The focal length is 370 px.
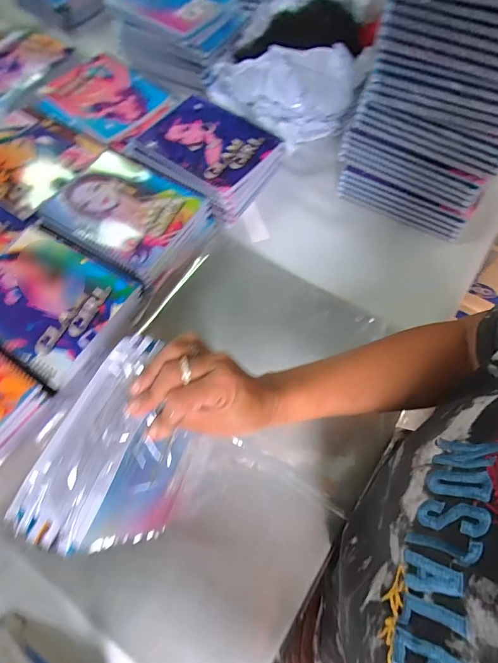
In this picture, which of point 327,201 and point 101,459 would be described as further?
point 327,201

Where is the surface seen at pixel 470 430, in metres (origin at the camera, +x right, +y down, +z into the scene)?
(0.146, 0.066, 0.243)

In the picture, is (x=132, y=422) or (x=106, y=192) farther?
(x=106, y=192)

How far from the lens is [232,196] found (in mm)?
555

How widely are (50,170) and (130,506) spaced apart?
1.654 feet

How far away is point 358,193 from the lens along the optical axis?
586mm

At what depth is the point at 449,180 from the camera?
1.619ft

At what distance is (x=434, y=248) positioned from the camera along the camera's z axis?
22.13 inches

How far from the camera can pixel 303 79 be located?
0.551 meters

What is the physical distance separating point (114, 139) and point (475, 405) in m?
0.630

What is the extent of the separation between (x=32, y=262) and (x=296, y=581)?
0.512 m

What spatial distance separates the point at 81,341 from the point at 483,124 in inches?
21.02

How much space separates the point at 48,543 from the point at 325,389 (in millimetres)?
234

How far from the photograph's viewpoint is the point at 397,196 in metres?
0.556

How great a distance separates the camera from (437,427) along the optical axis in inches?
10.74

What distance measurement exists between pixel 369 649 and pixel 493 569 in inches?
3.66

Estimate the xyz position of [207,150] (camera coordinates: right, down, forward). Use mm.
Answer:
(-65, -285, 578)

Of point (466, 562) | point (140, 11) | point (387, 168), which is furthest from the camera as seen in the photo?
point (140, 11)

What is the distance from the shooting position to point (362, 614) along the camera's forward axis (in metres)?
0.237

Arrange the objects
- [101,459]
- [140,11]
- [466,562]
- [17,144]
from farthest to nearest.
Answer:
[140,11]
[17,144]
[101,459]
[466,562]

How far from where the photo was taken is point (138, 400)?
27.6 cm

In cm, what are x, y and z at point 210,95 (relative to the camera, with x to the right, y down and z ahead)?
(-7.4, -45.5, 70.8)

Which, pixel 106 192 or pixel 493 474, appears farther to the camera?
pixel 106 192
